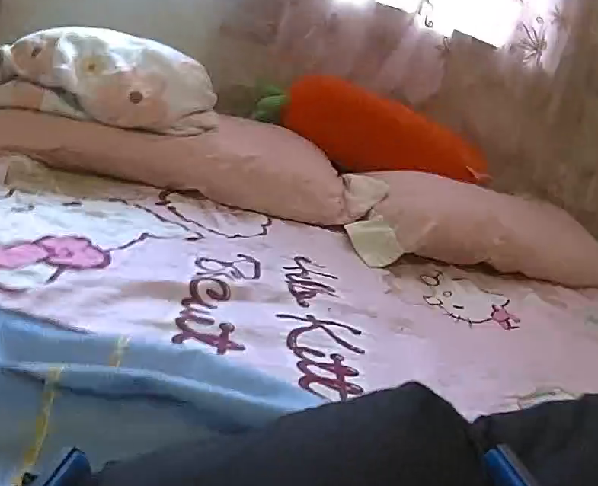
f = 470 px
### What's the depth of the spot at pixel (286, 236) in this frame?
The spot at pixel (286, 236) lies at roughly 625 mm from the camera.

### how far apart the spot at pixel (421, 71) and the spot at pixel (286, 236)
The spot at pixel (421, 71) and the spot at pixel (286, 236) sit about 619 mm from each other.

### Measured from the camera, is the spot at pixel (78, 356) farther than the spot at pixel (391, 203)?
nope

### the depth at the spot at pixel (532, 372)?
The spot at pixel (532, 372) has a depth from the camera of 421 mm.

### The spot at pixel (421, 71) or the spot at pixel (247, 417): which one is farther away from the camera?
Of the spot at pixel (421, 71) and the spot at pixel (247, 417), the more distant from the viewpoint is the spot at pixel (421, 71).

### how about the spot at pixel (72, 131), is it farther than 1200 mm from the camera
nope

